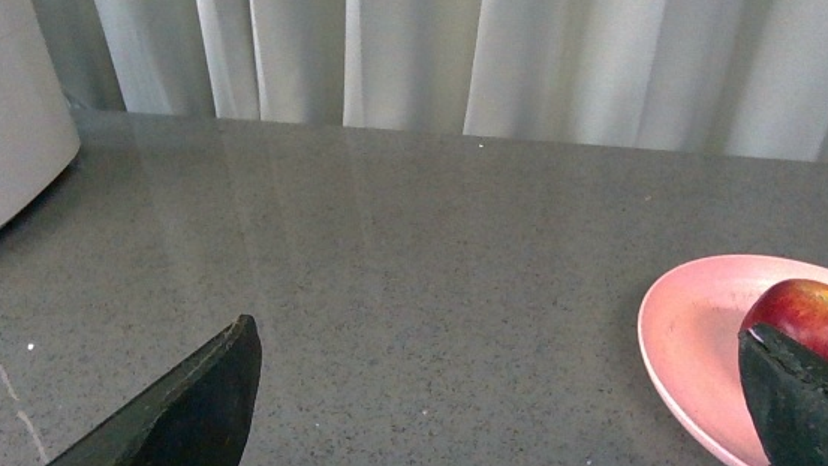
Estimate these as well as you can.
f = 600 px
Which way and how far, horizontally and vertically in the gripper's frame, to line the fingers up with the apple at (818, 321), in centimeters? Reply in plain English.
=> To line the gripper up with the apple at (818, 321) in its own frame, it should move 22 centimetres to the right and 17 centimetres down.
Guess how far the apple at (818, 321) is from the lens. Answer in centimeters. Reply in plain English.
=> The depth of the apple at (818, 321) is 36 centimetres.
